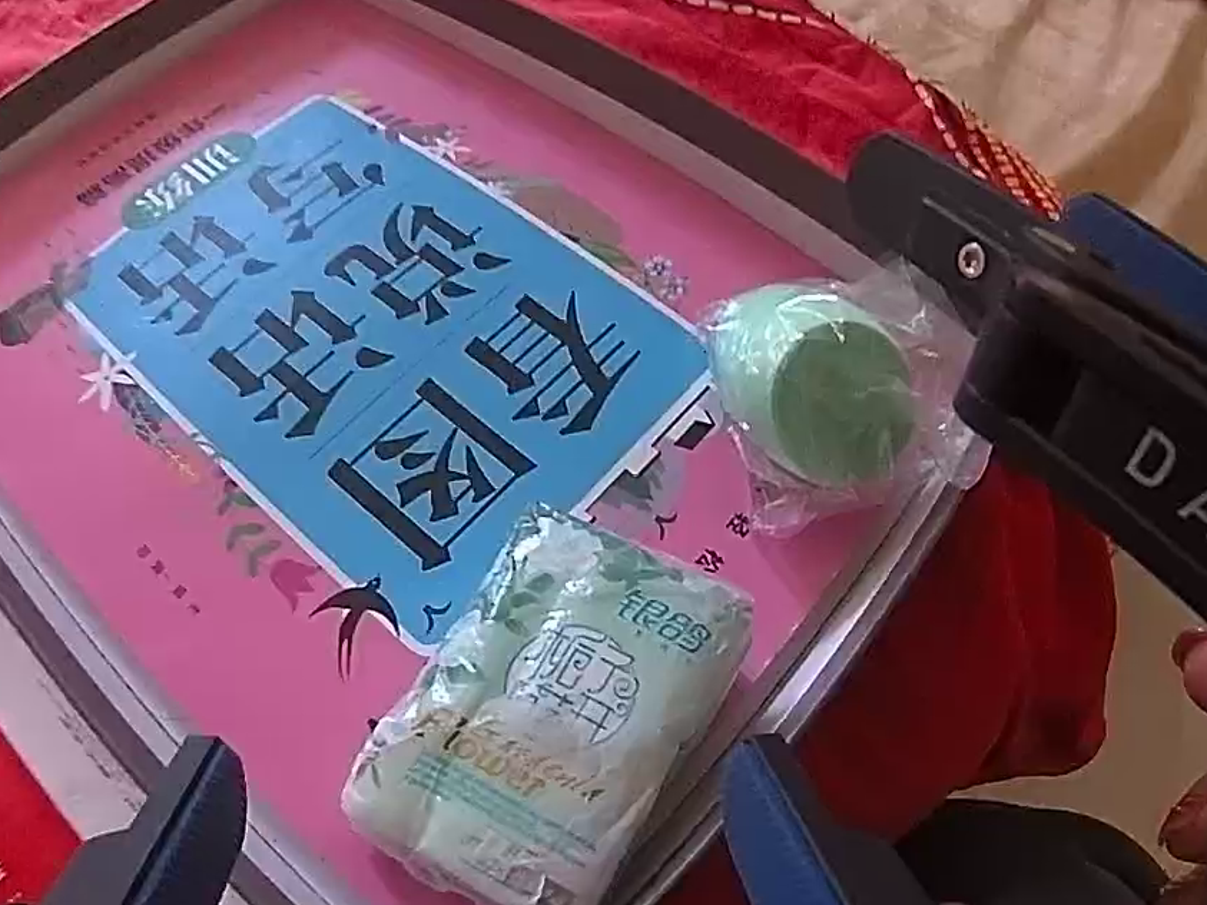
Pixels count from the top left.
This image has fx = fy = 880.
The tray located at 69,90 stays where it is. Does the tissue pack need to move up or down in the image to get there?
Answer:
Up.
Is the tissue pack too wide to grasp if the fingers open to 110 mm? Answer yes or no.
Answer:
No.
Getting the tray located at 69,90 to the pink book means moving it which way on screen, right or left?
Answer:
Right.
